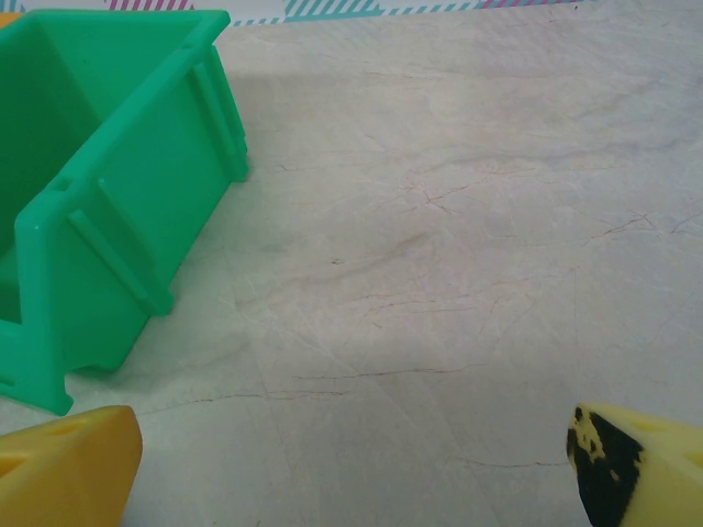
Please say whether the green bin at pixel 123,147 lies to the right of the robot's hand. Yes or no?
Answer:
no
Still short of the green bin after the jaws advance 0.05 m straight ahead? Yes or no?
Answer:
yes
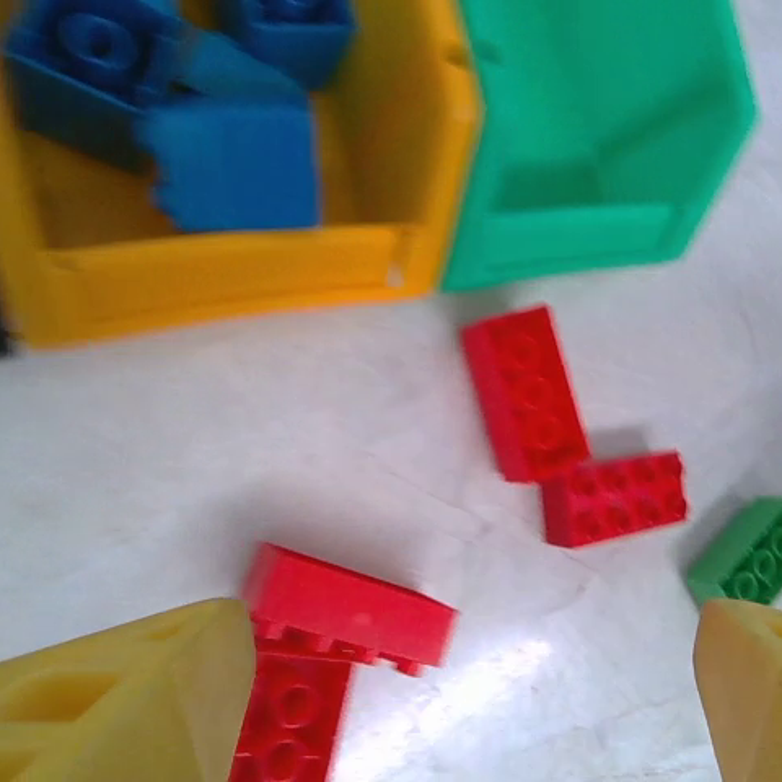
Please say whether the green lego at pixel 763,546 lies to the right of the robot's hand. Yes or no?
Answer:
yes
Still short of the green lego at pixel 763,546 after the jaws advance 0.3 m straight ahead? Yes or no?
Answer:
no
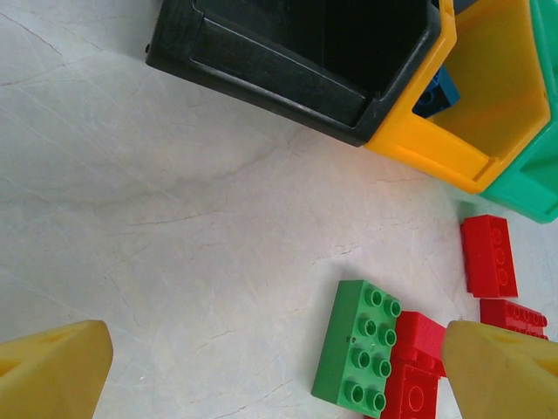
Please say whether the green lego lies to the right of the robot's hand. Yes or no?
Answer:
yes
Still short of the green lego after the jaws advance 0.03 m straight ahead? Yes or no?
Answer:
yes
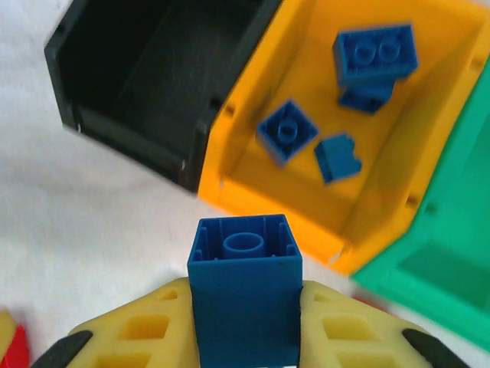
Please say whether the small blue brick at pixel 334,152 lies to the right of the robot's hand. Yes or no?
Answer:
yes
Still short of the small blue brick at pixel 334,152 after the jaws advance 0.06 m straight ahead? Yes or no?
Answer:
yes
